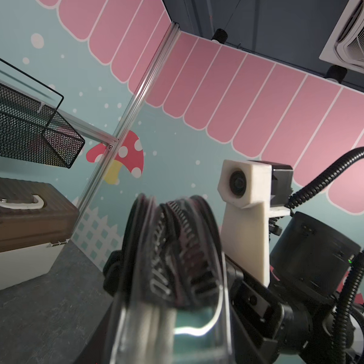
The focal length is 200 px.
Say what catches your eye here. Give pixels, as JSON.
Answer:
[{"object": "case", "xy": [173, 271]}]

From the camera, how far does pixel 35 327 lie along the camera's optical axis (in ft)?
1.529

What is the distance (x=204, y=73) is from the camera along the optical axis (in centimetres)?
78.7

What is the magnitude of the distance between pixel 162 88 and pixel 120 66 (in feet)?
0.608

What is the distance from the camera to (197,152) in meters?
0.762

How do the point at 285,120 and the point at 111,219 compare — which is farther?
the point at 111,219

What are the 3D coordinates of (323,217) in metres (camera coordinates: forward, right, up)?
(0.636, 0.415, -0.098)

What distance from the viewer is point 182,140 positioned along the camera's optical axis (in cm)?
78.6

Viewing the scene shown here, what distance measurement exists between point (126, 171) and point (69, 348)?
554mm

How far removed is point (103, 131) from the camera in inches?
30.00

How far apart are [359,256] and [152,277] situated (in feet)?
0.635

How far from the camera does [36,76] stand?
500 mm

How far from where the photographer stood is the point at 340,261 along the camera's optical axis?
18.3cm

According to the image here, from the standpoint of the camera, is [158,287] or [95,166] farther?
[95,166]

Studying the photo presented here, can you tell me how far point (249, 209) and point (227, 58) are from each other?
2.521 feet

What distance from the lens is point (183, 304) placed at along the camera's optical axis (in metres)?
0.069

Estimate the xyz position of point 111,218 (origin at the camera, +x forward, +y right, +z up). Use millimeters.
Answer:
(840, -300, -144)

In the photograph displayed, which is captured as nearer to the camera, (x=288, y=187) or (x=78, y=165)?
(x=288, y=187)
